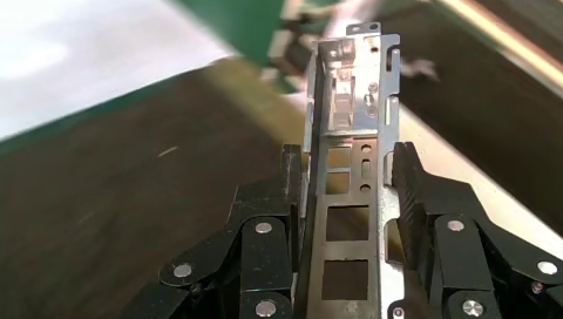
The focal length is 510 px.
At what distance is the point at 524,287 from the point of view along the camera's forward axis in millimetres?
103

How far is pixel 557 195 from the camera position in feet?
3.817

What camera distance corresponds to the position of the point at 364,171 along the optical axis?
0.164 meters

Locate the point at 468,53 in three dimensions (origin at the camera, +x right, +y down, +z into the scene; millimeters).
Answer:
(533, -302, 1414)

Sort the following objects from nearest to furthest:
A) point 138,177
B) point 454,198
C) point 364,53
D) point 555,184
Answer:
point 454,198, point 364,53, point 138,177, point 555,184

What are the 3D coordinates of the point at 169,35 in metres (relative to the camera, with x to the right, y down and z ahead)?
(-0.141, -0.158, 0.663)

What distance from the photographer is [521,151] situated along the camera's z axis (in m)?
1.215

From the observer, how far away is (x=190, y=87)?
1.332ft

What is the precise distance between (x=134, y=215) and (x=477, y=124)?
42.10 inches

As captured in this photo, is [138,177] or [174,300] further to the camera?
[138,177]

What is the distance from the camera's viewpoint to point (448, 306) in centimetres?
9.1

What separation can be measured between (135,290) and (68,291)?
0.033m

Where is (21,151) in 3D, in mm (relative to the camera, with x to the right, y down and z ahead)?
(-161, -5, 328)

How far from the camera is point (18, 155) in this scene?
0.326 metres

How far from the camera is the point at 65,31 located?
60.3 centimetres

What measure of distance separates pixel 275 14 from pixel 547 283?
197.1cm

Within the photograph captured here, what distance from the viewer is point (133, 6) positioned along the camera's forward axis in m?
0.675

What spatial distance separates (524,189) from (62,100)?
0.986 m

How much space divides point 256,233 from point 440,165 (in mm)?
415

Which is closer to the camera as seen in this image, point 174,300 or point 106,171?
point 174,300

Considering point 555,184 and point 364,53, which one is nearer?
point 364,53

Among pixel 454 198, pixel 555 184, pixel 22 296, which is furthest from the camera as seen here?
pixel 555 184

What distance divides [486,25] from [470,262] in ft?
2.890
